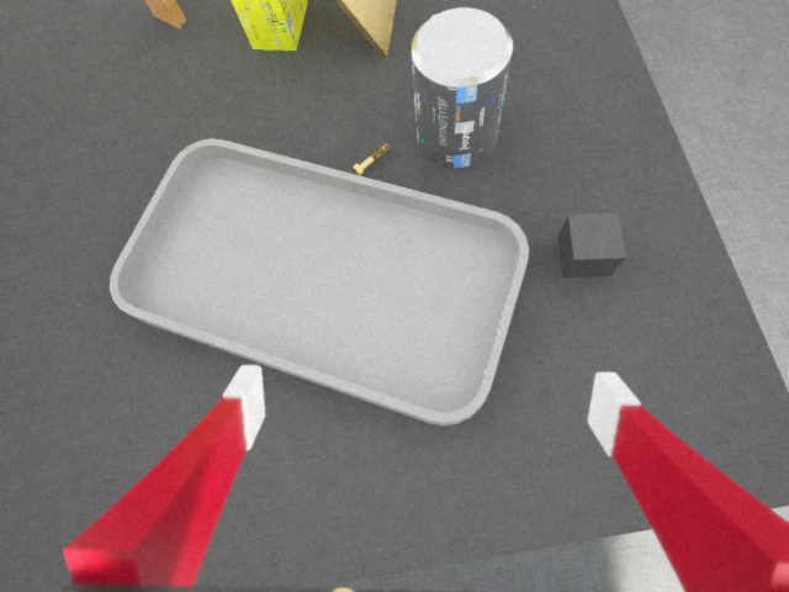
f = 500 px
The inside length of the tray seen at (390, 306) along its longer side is 31.4 centimeters.
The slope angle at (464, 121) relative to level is 90°.
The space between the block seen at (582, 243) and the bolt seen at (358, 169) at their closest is 17.2 centimeters.
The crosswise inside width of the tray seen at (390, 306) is 16.2 centimeters.
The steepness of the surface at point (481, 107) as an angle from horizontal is 90°.
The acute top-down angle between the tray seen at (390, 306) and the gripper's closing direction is 18°.
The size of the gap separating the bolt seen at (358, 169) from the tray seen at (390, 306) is 1.1 centimeters.
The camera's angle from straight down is 20°.
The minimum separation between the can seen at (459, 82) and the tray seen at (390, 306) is 4.3 centimeters.
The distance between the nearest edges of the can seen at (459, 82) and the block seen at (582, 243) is 9.7 centimeters.
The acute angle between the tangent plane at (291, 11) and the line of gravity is 0°.
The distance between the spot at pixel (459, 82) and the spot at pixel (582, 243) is 15.1 centimeters.
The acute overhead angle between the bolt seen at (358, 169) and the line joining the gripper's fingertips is 44°.
